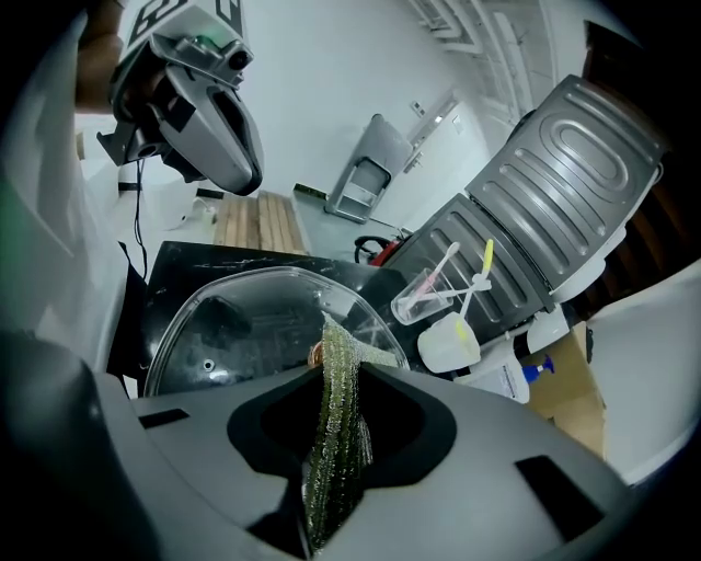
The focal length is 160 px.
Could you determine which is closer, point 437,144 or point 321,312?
point 321,312

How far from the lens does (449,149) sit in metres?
1.672

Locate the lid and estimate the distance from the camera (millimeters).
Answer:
[246,318], 159 millimeters

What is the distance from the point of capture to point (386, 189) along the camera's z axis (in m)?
1.779

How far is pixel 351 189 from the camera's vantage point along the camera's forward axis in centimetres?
160.4

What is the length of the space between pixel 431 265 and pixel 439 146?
209.6cm

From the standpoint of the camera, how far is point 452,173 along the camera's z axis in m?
2.020

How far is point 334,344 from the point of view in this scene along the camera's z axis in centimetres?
10.8

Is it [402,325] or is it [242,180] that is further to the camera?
[402,325]

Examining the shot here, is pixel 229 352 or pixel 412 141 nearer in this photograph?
pixel 229 352

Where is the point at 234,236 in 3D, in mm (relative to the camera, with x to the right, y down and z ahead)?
(-887, -345, 1123)

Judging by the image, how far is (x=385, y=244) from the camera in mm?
1213

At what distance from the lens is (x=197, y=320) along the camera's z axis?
4.92 inches

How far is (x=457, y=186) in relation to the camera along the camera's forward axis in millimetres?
2268

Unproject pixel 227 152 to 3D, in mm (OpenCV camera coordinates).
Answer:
(-72, -76, 70)

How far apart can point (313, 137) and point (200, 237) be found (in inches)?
51.52

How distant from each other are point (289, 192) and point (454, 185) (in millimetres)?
2523

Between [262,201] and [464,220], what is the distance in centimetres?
166.0
